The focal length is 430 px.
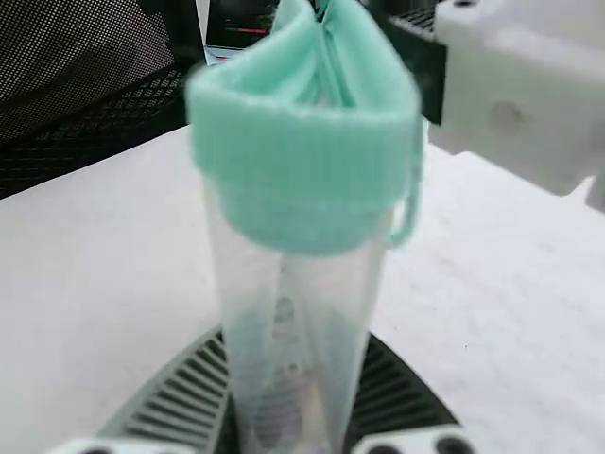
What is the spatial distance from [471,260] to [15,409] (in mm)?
289

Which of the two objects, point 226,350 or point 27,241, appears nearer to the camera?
point 226,350

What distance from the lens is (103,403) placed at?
0.235 metres

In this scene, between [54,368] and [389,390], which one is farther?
[54,368]

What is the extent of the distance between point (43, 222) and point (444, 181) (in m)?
0.317

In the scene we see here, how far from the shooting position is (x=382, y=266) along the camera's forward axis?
28.1cm

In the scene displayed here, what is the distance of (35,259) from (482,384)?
0.306 metres

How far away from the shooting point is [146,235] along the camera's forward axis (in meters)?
0.316

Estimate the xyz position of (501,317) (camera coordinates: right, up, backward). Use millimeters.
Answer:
(120, -54, -258)

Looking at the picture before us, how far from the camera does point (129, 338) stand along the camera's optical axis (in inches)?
10.24

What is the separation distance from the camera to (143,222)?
0.326 m

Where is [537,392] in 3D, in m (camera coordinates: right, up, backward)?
(0.125, -0.088, -0.228)

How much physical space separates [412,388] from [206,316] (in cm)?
19.6

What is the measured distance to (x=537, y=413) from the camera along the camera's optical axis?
0.723 feet

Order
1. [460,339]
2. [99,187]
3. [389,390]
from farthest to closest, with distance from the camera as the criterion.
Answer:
[99,187], [460,339], [389,390]

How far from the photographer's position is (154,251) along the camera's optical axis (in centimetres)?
30.5

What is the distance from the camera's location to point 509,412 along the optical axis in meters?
0.222

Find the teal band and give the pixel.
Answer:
(302,170)
